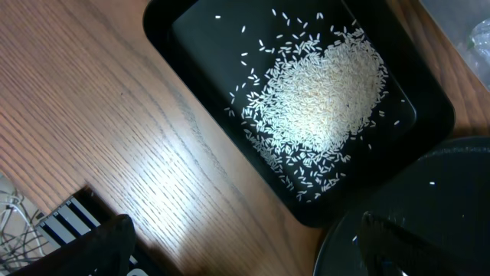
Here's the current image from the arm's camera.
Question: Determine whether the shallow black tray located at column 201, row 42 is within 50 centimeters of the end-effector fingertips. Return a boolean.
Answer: True

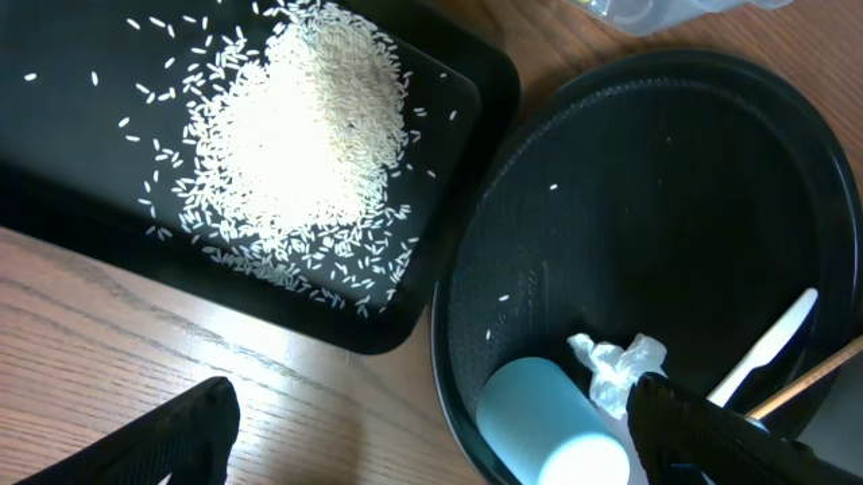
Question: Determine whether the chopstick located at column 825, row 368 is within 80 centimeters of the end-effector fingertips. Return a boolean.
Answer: True

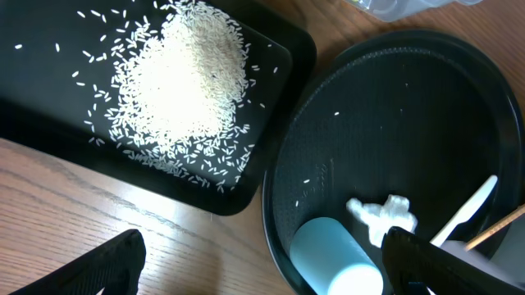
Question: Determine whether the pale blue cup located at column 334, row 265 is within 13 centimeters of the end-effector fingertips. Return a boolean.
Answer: False

